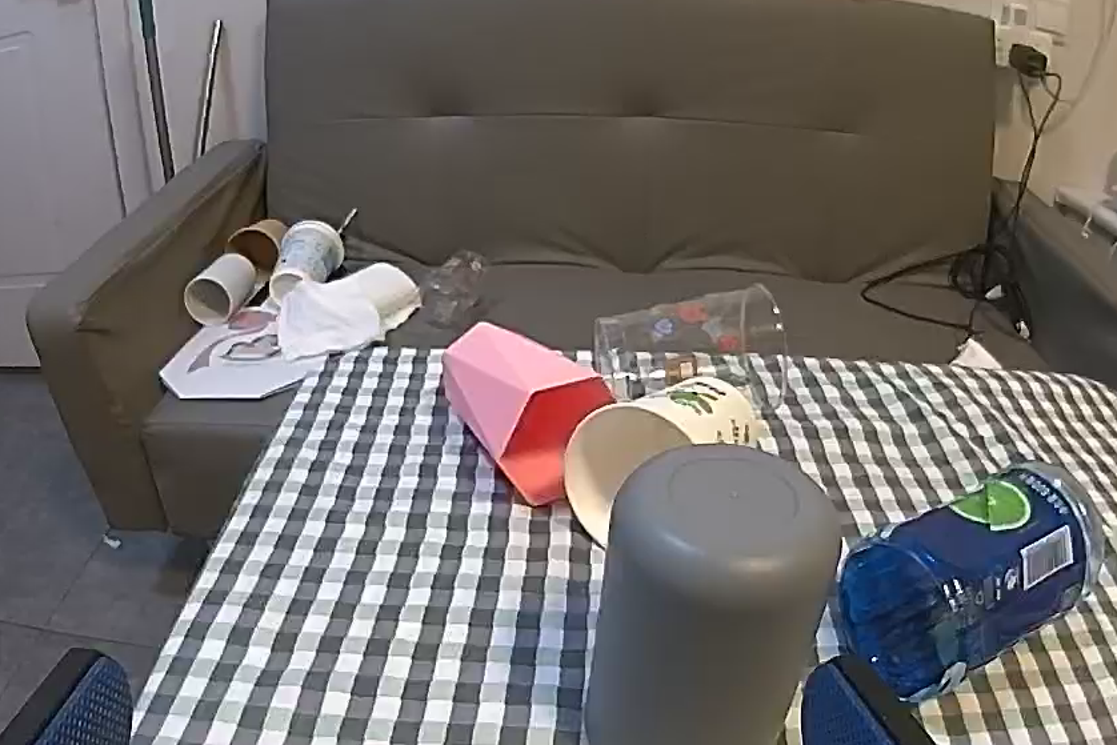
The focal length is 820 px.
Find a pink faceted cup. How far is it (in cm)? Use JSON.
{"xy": [523, 413], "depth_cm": 36.1}
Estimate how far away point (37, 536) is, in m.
1.186
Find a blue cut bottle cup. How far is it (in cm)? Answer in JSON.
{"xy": [975, 572], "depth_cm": 24.1}
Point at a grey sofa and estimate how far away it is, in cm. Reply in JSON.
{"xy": [628, 139], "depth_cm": 114.1}
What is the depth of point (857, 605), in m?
0.284
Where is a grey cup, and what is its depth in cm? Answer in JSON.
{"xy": [707, 620], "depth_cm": 20.6}
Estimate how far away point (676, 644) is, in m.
0.214
